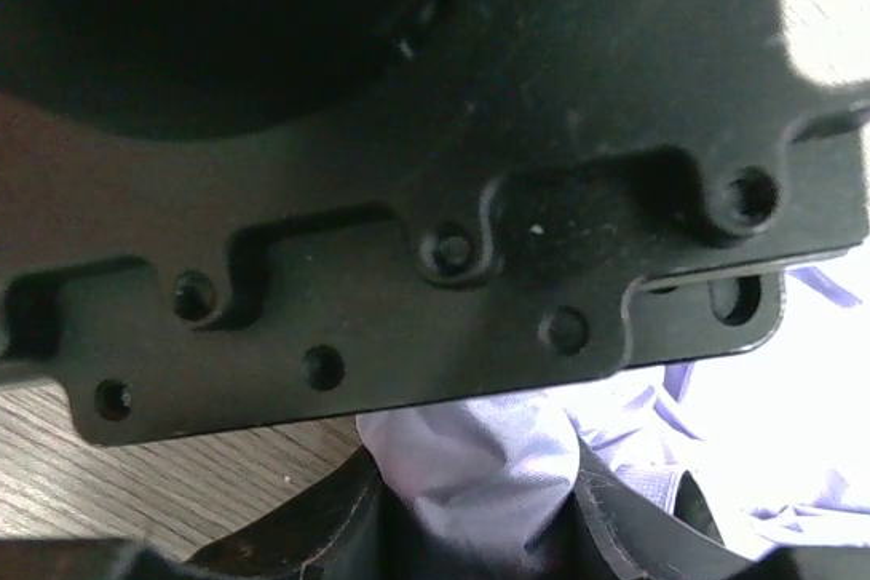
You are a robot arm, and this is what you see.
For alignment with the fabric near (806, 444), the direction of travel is right.
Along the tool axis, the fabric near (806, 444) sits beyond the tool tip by 4 cm.
